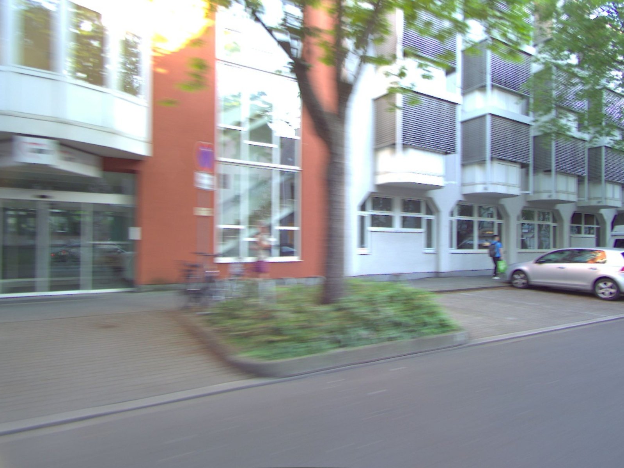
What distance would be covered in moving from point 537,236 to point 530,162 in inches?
205

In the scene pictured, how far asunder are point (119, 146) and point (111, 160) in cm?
105

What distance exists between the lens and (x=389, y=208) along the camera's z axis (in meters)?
14.7

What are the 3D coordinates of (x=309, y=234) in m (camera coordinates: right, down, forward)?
(-0.09, 0.01, 12.59)

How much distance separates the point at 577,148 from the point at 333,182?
721 inches

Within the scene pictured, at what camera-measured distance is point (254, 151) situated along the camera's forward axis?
44.3ft

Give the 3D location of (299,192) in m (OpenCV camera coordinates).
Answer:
(-0.42, -1.27, 12.41)

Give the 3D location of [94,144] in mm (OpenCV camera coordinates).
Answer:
(-4937, -1949, 8648)

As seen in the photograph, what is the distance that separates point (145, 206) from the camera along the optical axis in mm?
9970

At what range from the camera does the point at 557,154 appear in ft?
58.4

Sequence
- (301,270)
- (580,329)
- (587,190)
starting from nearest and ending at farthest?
(580,329)
(301,270)
(587,190)

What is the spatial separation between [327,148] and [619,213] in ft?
92.8

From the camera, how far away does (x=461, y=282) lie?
13.1 meters

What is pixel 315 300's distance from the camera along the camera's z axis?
6124 mm

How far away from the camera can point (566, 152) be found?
18418 mm

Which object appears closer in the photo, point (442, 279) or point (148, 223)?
point (148, 223)

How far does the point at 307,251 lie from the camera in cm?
1255

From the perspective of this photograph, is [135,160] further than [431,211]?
No

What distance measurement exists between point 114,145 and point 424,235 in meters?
12.2

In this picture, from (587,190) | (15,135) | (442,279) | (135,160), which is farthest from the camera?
(587,190)

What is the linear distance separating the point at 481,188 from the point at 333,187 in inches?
464

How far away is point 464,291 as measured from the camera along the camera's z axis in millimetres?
11585

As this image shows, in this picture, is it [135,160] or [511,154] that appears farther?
[511,154]
